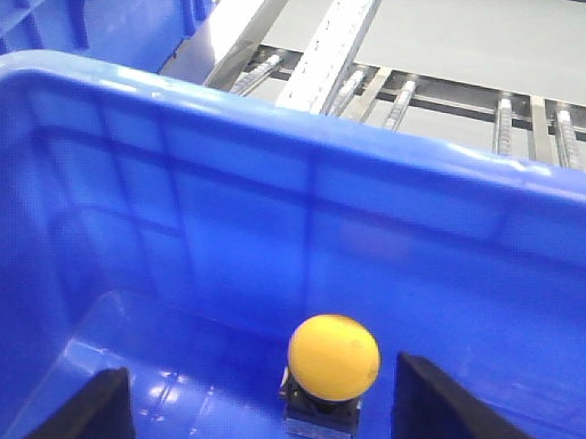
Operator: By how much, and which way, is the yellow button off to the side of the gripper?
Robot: Right 1.2 in.
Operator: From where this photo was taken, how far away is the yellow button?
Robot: 9.2 in.
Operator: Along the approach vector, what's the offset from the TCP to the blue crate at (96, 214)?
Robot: 7.2 in.
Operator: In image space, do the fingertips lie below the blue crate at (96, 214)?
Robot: Yes.
